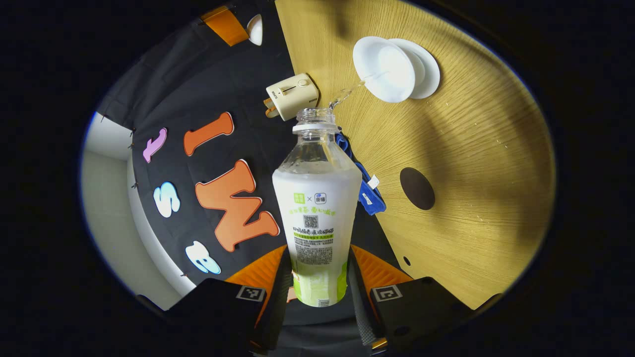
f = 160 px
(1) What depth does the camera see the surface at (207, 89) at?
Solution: 459 millimetres
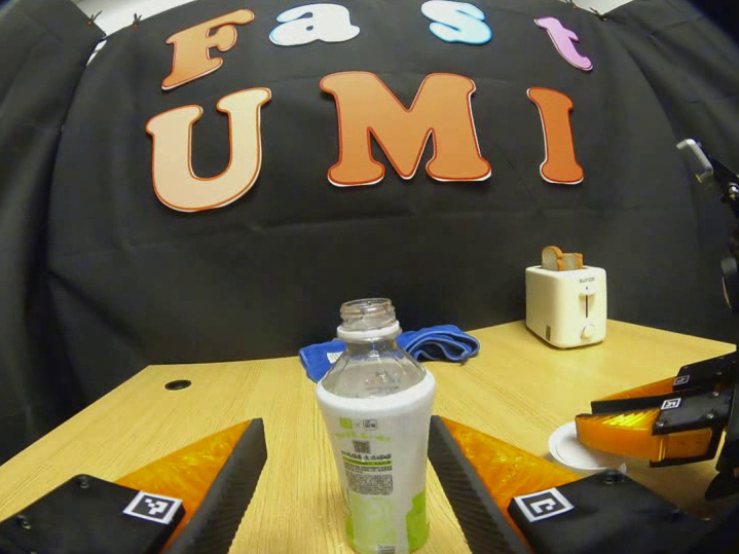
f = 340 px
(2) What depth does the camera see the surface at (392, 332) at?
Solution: 154 millimetres
